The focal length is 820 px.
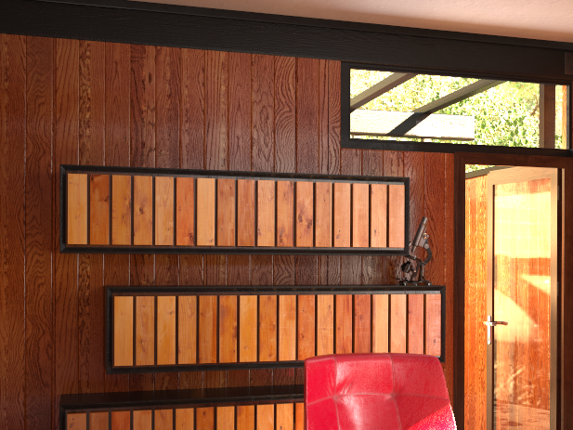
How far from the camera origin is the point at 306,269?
425 cm

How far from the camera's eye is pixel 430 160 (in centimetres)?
445

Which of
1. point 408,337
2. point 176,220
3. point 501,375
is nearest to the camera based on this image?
point 176,220

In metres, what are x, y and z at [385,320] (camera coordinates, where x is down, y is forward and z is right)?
(0.52, 4.00, 0.49)

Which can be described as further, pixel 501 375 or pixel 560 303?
pixel 501 375

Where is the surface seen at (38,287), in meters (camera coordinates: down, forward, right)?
(0.34, 3.93, -1.16)

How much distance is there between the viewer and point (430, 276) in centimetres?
441

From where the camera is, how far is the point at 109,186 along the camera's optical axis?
3754 mm

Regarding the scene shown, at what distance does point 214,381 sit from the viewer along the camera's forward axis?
410cm

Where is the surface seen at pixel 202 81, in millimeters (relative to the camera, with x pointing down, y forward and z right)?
(-662, 4174, -412)

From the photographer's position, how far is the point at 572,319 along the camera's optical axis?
4.60 metres

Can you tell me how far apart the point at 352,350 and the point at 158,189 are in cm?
120

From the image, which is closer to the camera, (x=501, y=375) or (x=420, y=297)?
(x=420, y=297)

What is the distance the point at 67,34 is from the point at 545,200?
2783 millimetres

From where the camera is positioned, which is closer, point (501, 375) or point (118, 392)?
point (118, 392)

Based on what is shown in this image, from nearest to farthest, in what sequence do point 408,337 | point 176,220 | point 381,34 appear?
1. point 176,220
2. point 408,337
3. point 381,34

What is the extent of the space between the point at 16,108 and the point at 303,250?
149 cm

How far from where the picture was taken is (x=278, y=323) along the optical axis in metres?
3.90

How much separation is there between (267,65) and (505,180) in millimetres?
1794

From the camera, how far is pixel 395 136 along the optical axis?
4.43m

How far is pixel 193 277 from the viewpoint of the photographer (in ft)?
13.5

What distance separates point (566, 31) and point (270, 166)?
178cm

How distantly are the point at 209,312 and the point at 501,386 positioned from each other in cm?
225
